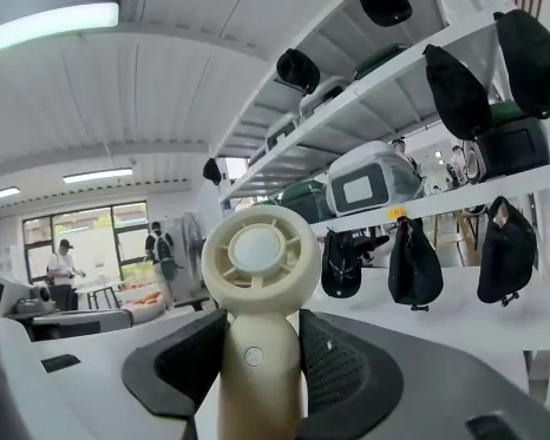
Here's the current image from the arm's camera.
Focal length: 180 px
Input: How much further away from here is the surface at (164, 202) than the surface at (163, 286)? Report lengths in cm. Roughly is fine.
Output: 107 cm
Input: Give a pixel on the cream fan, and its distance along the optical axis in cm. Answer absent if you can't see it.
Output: (256, 315), 8 cm
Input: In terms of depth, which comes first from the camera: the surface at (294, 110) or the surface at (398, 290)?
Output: the surface at (398, 290)
